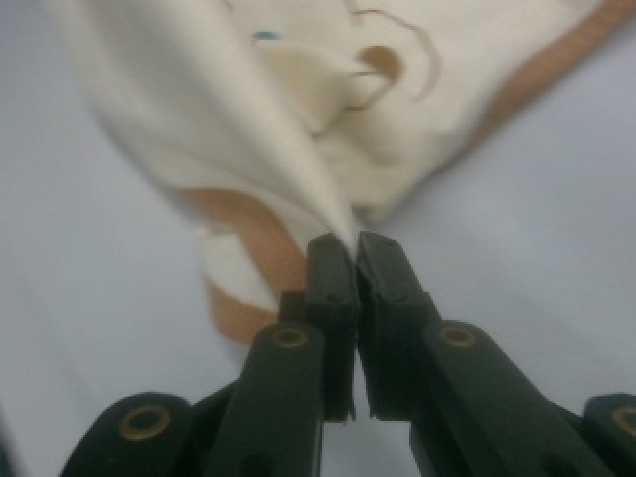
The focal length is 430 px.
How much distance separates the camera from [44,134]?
19.3 centimetres

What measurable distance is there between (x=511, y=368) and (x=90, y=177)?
180mm

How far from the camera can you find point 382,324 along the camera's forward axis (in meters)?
0.076

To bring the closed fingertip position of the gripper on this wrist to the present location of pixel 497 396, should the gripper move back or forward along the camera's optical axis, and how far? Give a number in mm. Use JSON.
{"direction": "back", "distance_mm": 57}

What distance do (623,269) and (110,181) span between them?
0.196 m

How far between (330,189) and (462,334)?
55 mm

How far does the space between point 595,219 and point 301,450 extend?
0.143 metres

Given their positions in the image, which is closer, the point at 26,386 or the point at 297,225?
the point at 297,225

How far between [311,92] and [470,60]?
6.9cm

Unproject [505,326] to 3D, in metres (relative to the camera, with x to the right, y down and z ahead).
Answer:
(0.062, 0.029, 0.144)

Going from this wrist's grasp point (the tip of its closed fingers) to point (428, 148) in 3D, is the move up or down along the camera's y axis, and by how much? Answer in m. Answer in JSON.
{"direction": "up", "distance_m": 0.037}

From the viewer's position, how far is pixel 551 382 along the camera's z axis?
0.137 meters

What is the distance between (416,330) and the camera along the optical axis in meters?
0.074

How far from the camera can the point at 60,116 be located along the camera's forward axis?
194mm

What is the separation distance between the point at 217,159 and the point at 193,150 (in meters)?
0.011

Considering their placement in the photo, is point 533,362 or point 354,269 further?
point 533,362

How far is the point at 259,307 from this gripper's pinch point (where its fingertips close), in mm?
42

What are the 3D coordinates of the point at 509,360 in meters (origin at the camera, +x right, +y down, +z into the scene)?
(0.028, 0.018, 0.063)

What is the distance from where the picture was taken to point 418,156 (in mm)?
144

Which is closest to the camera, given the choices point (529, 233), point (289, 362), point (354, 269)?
point (289, 362)

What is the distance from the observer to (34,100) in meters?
0.199

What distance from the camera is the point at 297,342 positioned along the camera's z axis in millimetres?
69

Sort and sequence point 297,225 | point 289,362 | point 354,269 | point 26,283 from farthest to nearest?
point 26,283 → point 297,225 → point 354,269 → point 289,362

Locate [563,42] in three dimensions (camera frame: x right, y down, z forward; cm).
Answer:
(9.4, -7.5, 16.6)

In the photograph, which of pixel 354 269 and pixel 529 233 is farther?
pixel 529 233

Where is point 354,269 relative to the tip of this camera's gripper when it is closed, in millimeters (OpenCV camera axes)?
(1, 0, -18)

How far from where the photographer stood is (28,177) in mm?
188
